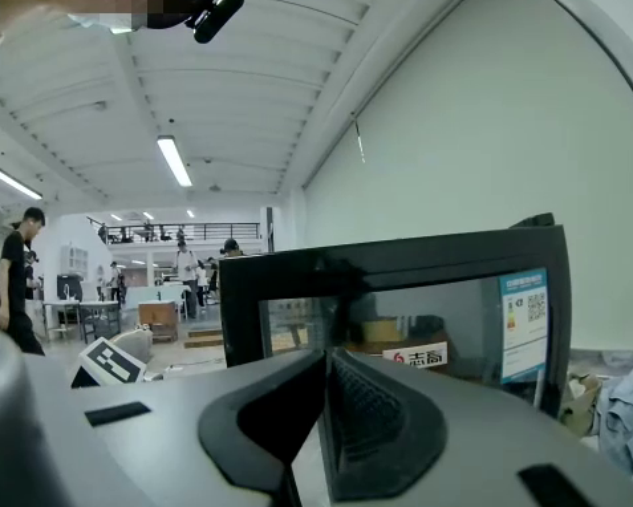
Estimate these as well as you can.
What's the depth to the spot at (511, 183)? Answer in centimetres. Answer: ~61.8 cm
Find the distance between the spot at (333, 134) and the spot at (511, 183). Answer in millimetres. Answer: ~1913 mm
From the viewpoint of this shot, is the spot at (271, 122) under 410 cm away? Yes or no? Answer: yes
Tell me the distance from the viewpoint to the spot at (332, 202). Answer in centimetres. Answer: ~234.1 cm
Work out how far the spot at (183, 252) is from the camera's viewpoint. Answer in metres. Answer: ~3.875 m
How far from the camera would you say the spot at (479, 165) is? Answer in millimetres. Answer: ~750 mm
